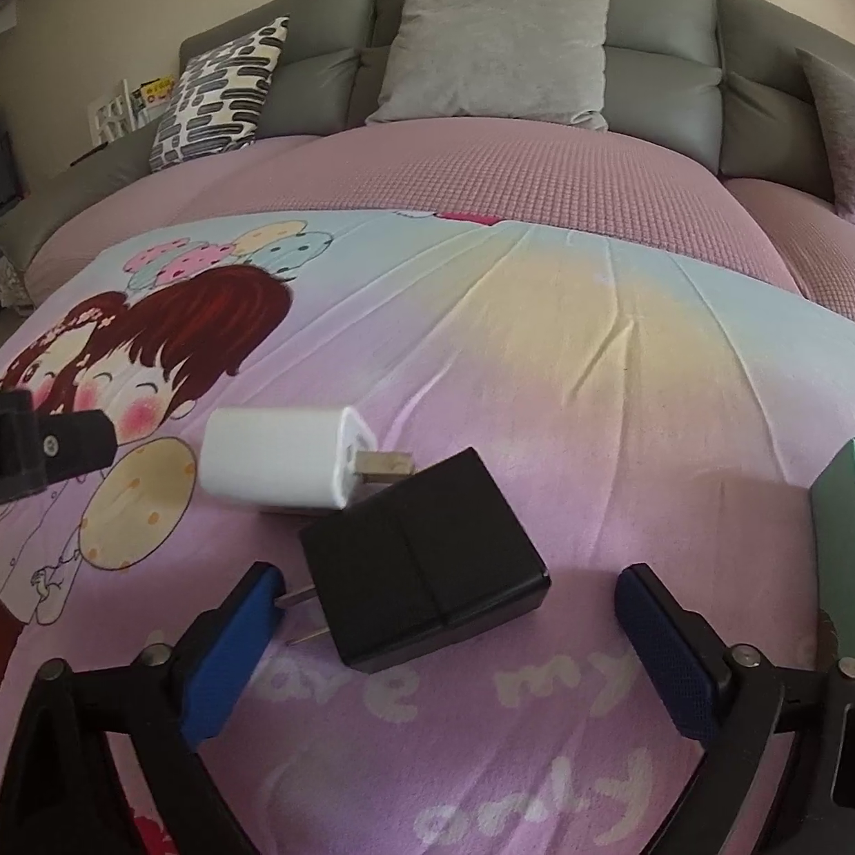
(1) If I tell a helper to swap the black charger plug at (424, 571) with the white charger plug at (284, 464), in which direction would they carry the white charger plug at (284, 464) across the image, right or left?
(A) left
(B) right
Solution: B
(2) Which way would a fan aimed from the black charger plug at (424, 571) at the white charger plug at (284, 464) push the air, left or right as seen by the camera?
(A) right
(B) left
Solution: B
